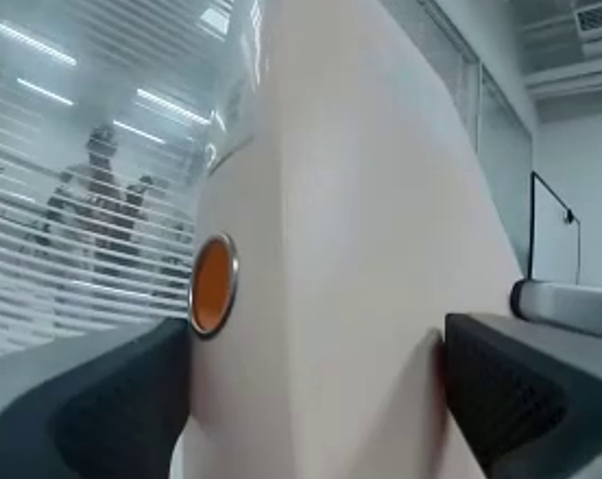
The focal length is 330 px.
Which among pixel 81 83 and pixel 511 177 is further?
pixel 511 177

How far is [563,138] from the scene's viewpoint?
2037 mm

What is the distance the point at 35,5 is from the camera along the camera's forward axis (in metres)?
0.397

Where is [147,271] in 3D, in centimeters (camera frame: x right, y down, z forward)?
(-28.9, 6.7, 60.8)

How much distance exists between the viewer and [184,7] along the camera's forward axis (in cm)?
56.1

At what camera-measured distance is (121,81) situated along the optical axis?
52.3 centimetres

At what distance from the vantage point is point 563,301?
5.89 inches

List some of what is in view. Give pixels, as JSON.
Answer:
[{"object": "box", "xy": [326, 392]}]

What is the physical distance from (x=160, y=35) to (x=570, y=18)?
2.857m

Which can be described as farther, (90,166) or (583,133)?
(583,133)

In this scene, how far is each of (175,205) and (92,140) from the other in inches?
7.72

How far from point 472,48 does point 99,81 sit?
1.616 m

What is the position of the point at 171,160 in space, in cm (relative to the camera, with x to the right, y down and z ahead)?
(-25.5, -14.8, 60.9)

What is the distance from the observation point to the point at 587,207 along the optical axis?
186.2cm

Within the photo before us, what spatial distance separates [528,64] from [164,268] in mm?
2878

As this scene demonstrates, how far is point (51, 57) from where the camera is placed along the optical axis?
43.9 centimetres

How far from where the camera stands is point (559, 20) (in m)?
1.716

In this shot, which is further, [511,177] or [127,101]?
[511,177]
